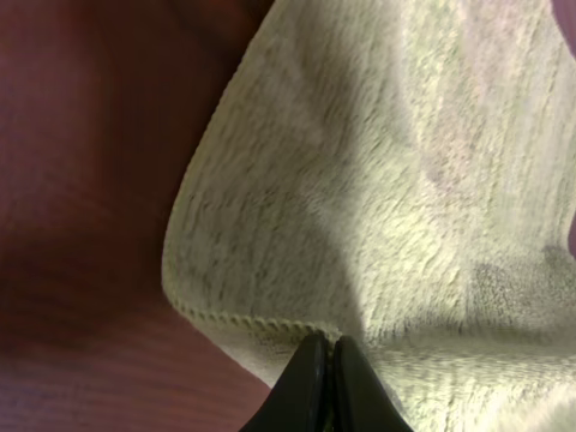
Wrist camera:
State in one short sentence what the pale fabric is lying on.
The pale fabric is lying on a reddish-brown surface.
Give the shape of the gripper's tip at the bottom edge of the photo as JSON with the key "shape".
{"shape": "pointed"}
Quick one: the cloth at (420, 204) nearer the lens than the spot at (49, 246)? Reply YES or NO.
NO.
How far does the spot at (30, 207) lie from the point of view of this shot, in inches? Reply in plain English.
Looks like 4in.
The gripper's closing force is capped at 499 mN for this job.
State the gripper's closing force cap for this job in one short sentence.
The closing force is capped at 499 mN.
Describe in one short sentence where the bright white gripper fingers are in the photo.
The gripper fingers are dark rather than bright white, and they are at the bottom edge of the photo.
